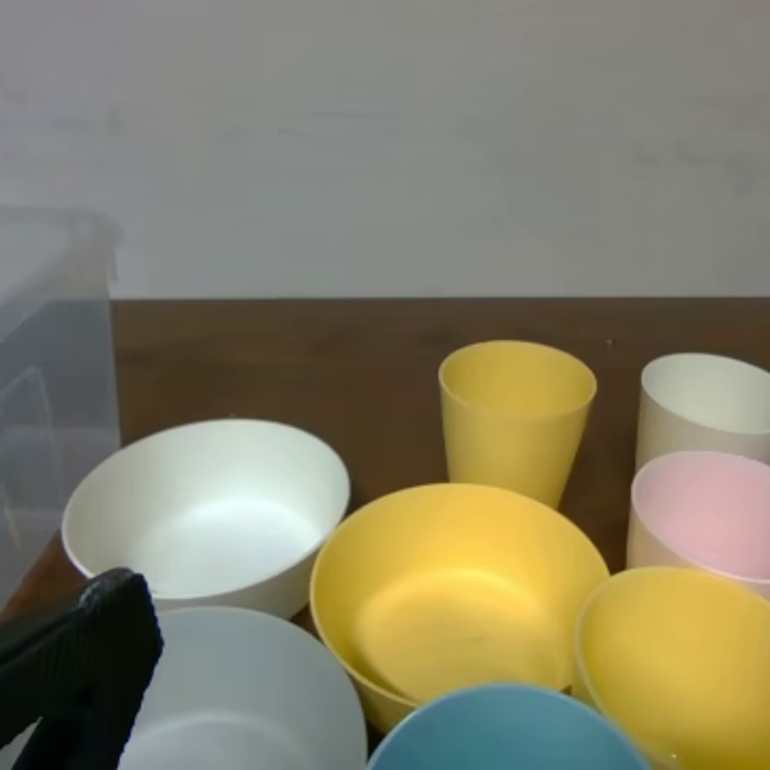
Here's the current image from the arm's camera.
What is the separation between the fingertips and the pink cup at (728, 516) in centimeters? 24.1 centimeters.
How much more must the gripper move forward for its fingers to be level with the light blue cup at (499, 726) in centimeters? 6.4 centimeters.
Does the yellow bowl at (456, 570) appear on the left or right relative to the tool tip? Left.
Which vertical way does the arm shift, in its camera's picture, to aim straight at the light blue cup at (499, 726)? Down.
